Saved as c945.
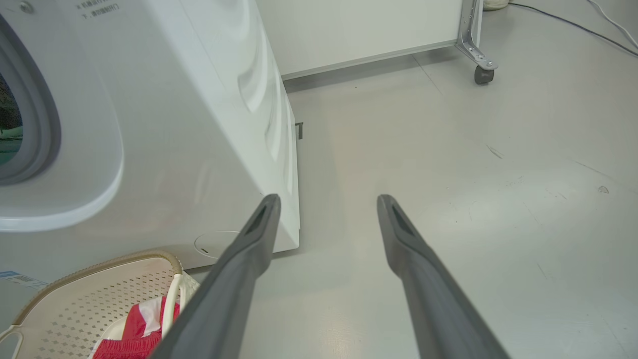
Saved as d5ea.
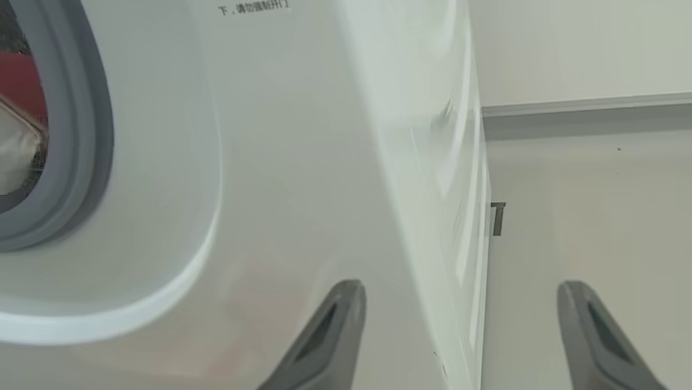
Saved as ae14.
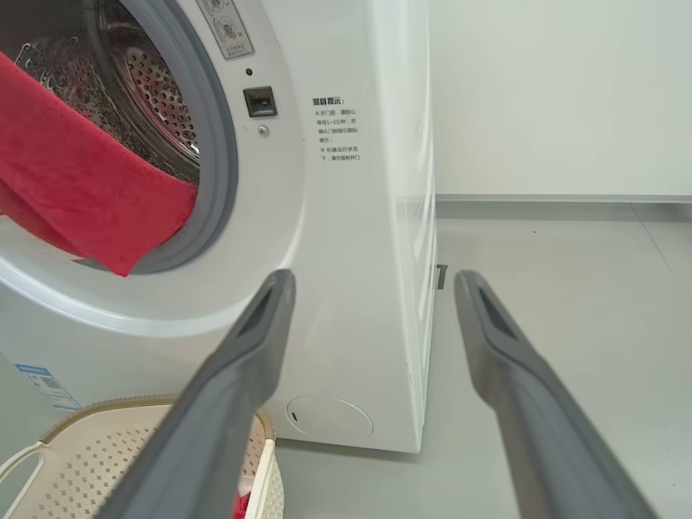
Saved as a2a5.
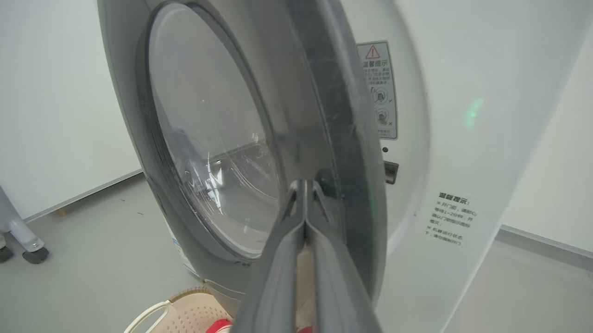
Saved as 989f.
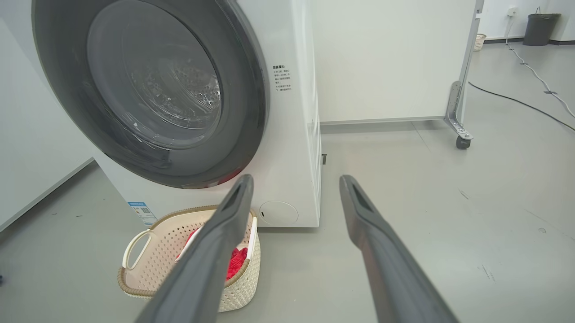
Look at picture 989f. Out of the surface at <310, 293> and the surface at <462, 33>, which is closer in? The surface at <310, 293>, by the look of it.
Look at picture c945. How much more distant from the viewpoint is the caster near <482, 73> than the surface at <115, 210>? Roughly 39.4 centimeters farther from the camera.
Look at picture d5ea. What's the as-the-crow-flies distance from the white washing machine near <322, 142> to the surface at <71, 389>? 35.6 centimeters
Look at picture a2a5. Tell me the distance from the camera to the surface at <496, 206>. The camera is 16.0 centimeters from the surface at <496, 206>.
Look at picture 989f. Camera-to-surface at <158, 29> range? Maybe 40.0 centimeters.
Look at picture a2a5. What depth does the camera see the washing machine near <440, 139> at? 17.2 centimeters, roughly.
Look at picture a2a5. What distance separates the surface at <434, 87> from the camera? It's 16.2 centimeters away.
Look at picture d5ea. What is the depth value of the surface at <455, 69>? The camera is 50.0 centimeters from the surface at <455, 69>.
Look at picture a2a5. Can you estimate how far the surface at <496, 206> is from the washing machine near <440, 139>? About 6.3 centimeters.
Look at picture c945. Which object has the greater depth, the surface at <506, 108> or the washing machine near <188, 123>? The surface at <506, 108>.
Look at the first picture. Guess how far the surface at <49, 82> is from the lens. Close to 22.1 centimeters.
